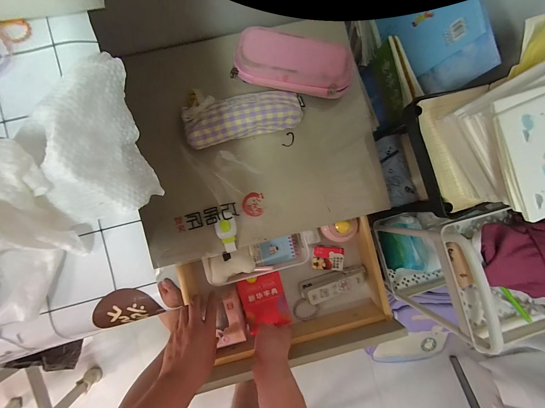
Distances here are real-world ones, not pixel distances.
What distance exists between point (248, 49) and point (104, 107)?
1.120 feet

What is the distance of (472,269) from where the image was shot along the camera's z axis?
1.199 ft

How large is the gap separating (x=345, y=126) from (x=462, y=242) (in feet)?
0.909

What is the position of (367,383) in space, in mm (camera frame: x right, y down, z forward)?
(364, 692, 950)

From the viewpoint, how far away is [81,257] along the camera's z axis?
18.4 centimetres

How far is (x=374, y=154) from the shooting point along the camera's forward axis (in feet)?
1.601

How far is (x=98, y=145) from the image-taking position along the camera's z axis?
0.174 meters

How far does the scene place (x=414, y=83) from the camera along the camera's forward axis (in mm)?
574

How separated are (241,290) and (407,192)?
1.674 feet

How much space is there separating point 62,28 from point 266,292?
1.719ft

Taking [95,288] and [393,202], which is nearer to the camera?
[95,288]

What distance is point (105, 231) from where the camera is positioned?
7.31 inches

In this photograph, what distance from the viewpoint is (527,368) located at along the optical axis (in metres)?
0.749

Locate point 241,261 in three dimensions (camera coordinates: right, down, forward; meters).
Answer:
(-0.066, 0.122, 0.518)

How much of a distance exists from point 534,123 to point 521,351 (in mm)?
849

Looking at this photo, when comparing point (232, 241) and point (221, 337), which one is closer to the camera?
point (232, 241)

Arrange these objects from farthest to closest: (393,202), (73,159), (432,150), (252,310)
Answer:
(393,202)
(252,310)
(432,150)
(73,159)

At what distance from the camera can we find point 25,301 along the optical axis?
0.168m

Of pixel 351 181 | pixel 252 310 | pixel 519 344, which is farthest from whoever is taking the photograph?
pixel 519 344

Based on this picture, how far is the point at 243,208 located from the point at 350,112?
0.279 m

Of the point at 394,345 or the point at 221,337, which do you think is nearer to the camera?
the point at 221,337

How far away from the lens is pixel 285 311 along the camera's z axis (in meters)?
0.557

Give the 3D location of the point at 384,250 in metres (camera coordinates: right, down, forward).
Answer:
(0.299, 0.125, 0.656)
